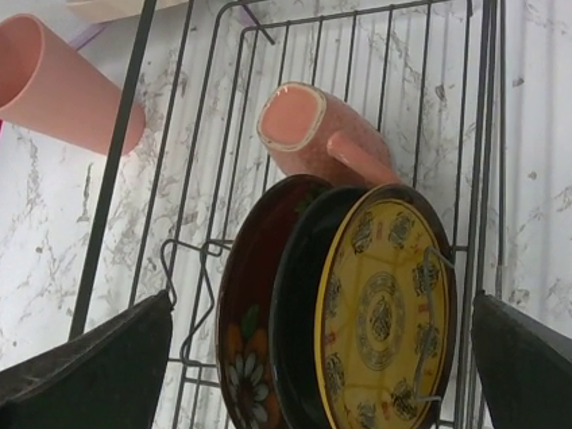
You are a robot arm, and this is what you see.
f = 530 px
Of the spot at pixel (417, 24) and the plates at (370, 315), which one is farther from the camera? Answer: The spot at pixel (417, 24).
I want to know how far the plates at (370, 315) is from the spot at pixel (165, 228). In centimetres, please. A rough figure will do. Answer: 26 centimetres.
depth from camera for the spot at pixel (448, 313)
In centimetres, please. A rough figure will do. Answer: 33 centimetres.
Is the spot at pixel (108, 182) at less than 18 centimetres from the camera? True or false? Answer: False.
